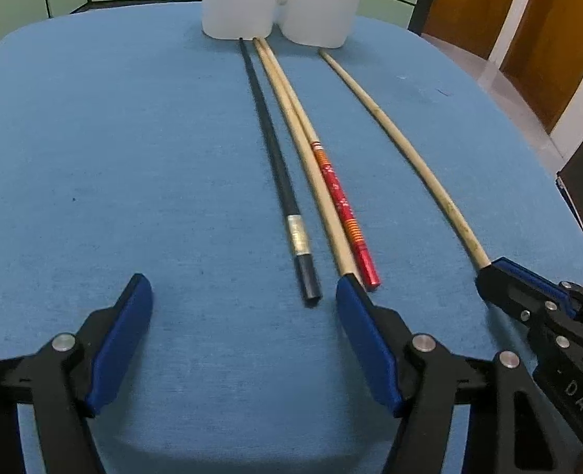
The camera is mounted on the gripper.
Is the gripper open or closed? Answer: It is open.
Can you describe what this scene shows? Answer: Several thin sticks that look like chopsticks lie on a blue surface, including a black one, a plain tan one and one with a red section. Two white objects stand at the far end of the surface. Black gripper parts are visible along the lower and right edges.
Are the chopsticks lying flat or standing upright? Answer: The chopsticks are lying flat on the blue surface.
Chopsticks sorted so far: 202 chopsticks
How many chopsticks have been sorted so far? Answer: So far, 202 chopsticks have been sorted.
dist the spot at (468, 292) to the black chopstick @ (277, 171)? I need it in millimetres. Answer: Approximately 118 mm
What's the distance between the separate wooden chopstick @ (410, 152) and the blue table @ (59, 171)? I need it in millimetres. Answer: Approximately 207 mm
